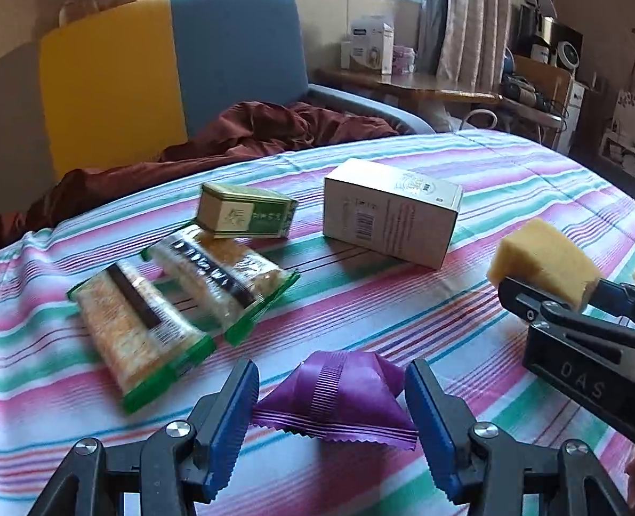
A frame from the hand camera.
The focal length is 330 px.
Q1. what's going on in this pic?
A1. A gripper reaches around a purple wrapped item on a striped cloth, with snack packets and boxes nearby and a second gripper at right by a yellow block.

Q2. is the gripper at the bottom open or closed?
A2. It's open, with its two fingers apart on either side of the purple packet.

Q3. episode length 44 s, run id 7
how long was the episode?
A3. 44 s

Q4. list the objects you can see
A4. purple wrapper, two clear snack packets, small cartons, yellow sponge-like block, striped cloth, couch, grippers

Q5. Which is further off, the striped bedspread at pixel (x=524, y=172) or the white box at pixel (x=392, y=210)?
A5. The striped bedspread is further away.

